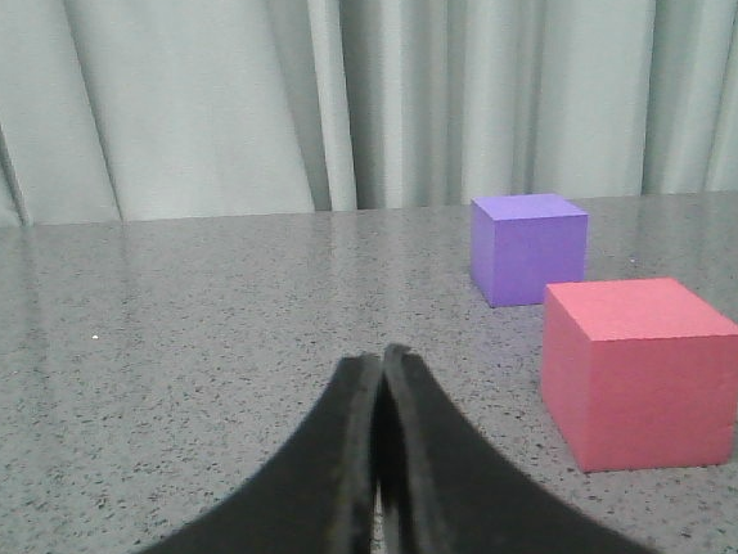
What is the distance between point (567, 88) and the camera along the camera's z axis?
64.7cm

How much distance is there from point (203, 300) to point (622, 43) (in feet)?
1.563

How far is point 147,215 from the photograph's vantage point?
66.1 centimetres

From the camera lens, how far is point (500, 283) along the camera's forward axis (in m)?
0.408

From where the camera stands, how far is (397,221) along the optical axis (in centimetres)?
61.6

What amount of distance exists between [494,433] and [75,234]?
1.597 feet

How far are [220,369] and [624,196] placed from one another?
1.652ft

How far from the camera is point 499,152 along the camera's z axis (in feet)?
2.153

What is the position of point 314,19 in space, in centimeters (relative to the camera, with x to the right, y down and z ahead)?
(-5.2, -24.4, 59.2)

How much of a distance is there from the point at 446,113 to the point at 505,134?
6.6cm

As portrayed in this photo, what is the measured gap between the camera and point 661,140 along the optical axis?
675 millimetres

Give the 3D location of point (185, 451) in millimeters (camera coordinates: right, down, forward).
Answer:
(-80, 76, 283)

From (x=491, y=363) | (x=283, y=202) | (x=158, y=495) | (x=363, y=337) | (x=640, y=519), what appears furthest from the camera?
(x=283, y=202)

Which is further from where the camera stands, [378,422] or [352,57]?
[352,57]

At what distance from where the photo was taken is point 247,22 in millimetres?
591

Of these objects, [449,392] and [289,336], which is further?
[289,336]

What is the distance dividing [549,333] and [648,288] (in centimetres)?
4.7

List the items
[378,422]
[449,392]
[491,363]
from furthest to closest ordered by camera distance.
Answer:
[491,363], [449,392], [378,422]

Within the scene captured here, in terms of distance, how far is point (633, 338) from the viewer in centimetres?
23.8

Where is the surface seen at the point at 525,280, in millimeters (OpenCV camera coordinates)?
(101, 2, 408)

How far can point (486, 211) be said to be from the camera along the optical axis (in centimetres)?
41.3

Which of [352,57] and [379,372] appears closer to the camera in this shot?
[379,372]

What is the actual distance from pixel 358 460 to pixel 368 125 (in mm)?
602
